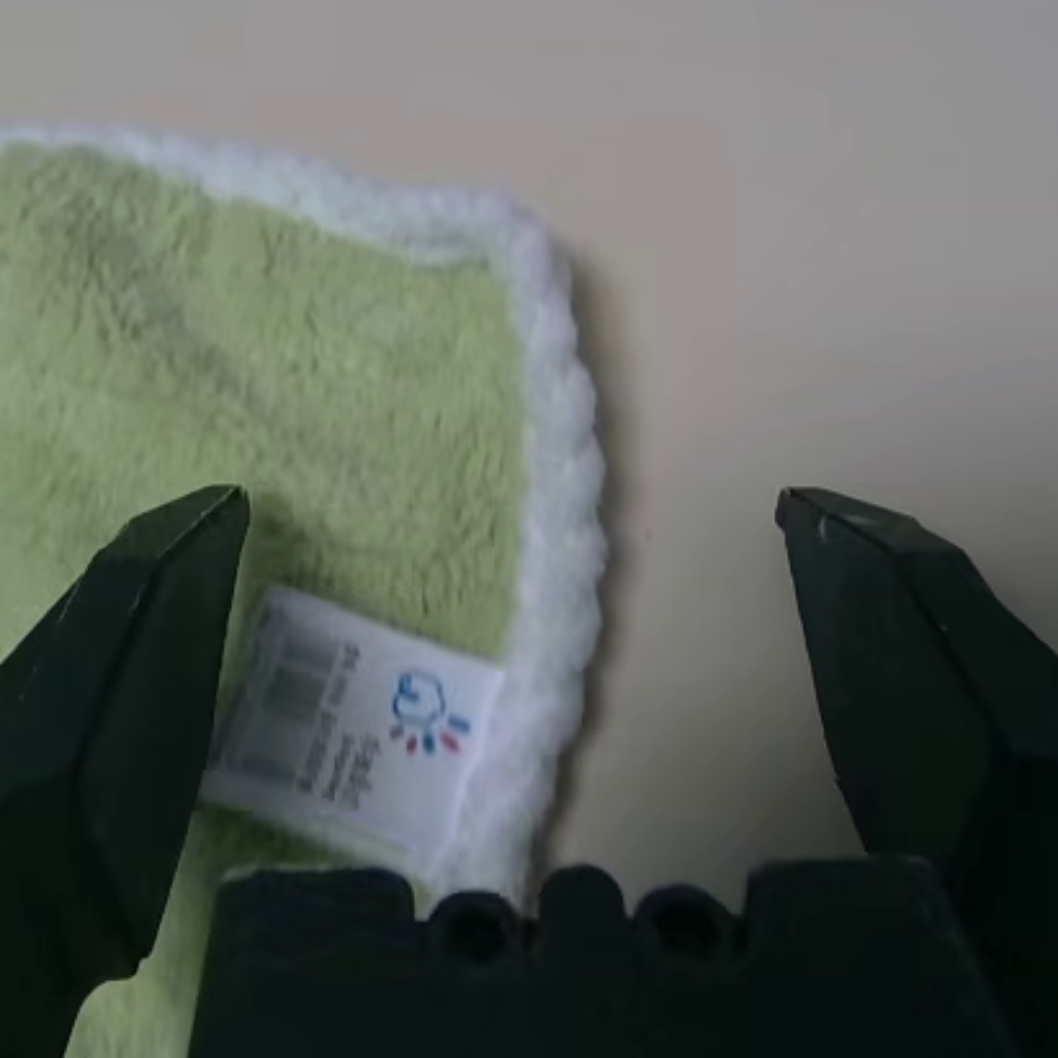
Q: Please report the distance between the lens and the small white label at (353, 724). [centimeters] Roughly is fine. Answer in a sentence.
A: The z-distance from the camera to the small white label at (353, 724) is 13 cm.
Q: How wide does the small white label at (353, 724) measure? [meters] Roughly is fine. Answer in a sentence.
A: From the image, the width of the small white label at (353, 724) is estimated at 0.03 m.
